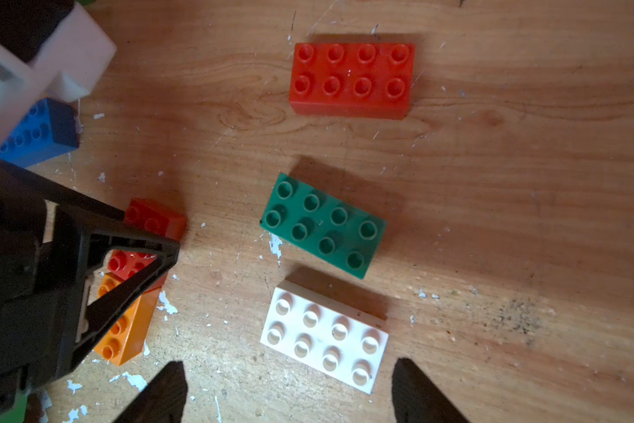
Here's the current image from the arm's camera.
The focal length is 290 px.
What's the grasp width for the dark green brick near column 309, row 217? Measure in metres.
0.031 m
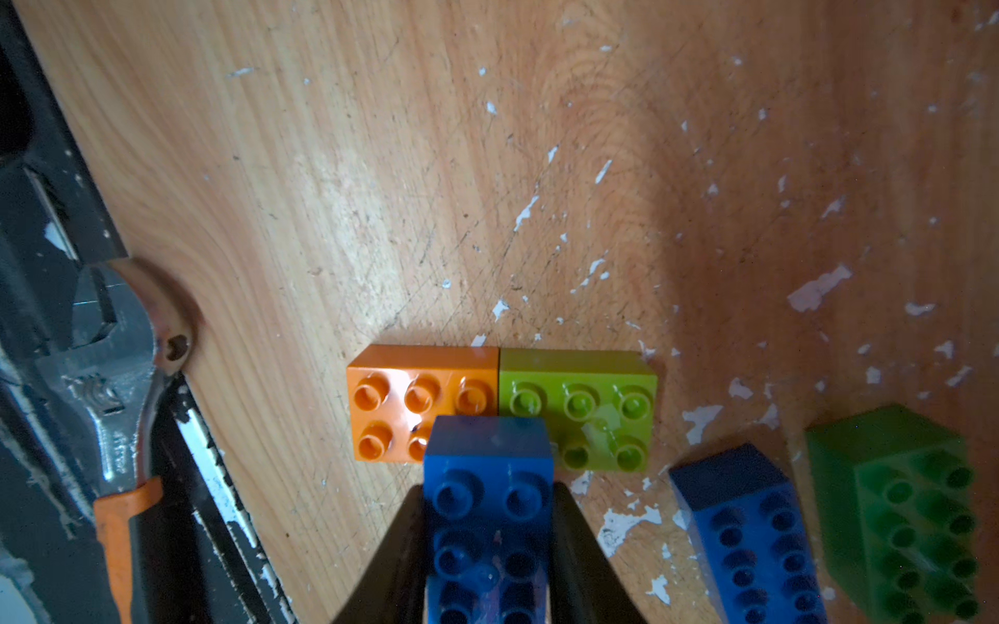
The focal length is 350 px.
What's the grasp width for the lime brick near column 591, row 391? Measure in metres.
0.047 m
